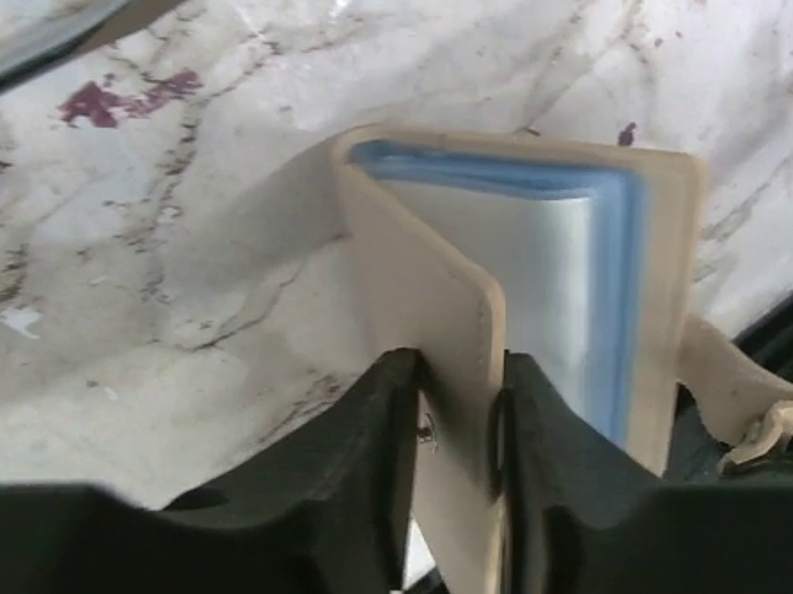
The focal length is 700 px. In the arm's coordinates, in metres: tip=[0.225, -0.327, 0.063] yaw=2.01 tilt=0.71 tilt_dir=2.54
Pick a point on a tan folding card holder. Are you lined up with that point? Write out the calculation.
Tan folding card holder: at (439, 305)
Spot straight below the gripper: (391, 308)
Error right in the picture ≈ -0.007 m (measured in the arm's xy plane; from this camera angle, the point appears right of the landing spot)
Error up in the picture ≈ 0.021 m
Picture right, in the arm's axes = (cos(yaw), sin(yaw)) = (cos(2.01), sin(2.01)) = (-0.425, 0.905)
Picture up, in the arm's axes = (-sin(yaw), cos(yaw)) = (-0.905, -0.425)
Move = error right × picture right + error up × picture up = -0.007 × (-0.425, 0.905) + 0.021 × (-0.905, -0.425) = (-0.016, -0.015) m
Target = tip + move = (0.225, -0.327) + (-0.016, -0.015) = (0.209, -0.342) m
Length of the move = √((-0.016)² + (-0.015)²) = 0.022 m
Lined up (within 0.02 m)? 0.022 ≥ 0.02, so no
